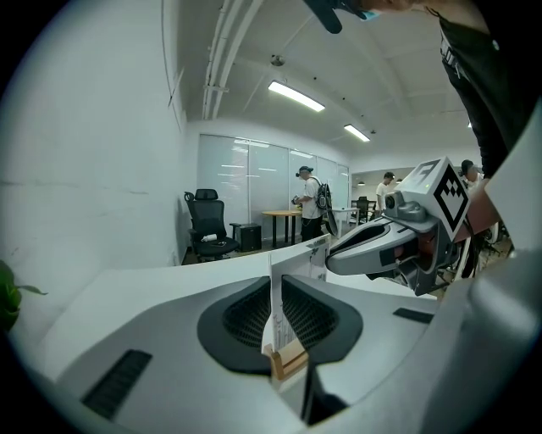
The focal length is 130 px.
Give me the range from the camera to the point at (217, 185). Tell me briefly. -> It's 2.40 m away.
Checking: how far is the point at (215, 283) from my camera right now? Tell me briefly. -> Somewhere near 0.37 m.
Distance of the point at (217, 185) relative to the point at (194, 223)? Tell me briefly. -> Somewhere around 1.06 m.
Checking: how far is the point at (382, 167) from my camera right now? Tell me briefly. -> That's 3.61 m.
Estimate depth: the point at (171, 232). Tell me briefly. -> Its depth is about 1.35 m.
Give an estimate of the distance between the point at (221, 280) and the point at (273, 224). Tell me briefly. -> Around 2.27 m.
